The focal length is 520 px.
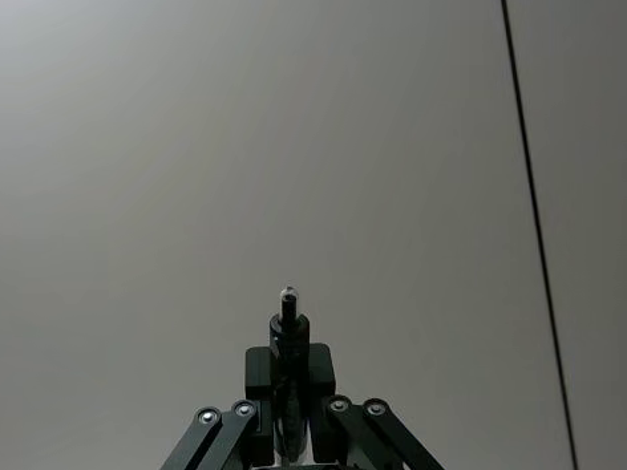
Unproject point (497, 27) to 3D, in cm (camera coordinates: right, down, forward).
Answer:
(14.9, -16.9, 42.3)

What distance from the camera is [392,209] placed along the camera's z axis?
0.50 m

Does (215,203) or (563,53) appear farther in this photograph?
(215,203)

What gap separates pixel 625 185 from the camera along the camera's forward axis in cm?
44.2

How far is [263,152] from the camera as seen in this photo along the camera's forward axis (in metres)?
0.51

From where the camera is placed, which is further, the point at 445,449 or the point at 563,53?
the point at 445,449

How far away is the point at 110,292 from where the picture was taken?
617mm

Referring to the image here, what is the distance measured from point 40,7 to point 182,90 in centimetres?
17.5

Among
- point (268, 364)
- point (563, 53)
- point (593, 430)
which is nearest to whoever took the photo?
point (268, 364)

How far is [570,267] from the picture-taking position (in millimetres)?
479

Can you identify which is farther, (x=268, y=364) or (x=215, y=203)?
(x=215, y=203)

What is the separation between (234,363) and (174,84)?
0.32 meters

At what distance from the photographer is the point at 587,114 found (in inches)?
16.79

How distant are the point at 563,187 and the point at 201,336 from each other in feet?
1.34

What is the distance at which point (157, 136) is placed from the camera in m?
0.53

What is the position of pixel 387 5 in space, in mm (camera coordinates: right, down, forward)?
(62, -195, 437)

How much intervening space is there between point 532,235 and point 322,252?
0.641 ft

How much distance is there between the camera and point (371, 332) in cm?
55.5

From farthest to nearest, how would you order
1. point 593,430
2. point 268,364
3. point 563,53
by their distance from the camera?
point 593,430 > point 563,53 > point 268,364

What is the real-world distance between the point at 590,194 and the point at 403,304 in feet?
0.65

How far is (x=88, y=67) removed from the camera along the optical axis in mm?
520

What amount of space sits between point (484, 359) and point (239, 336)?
0.854 feet

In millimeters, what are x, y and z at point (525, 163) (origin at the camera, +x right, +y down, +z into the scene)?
(182, -62, 457)
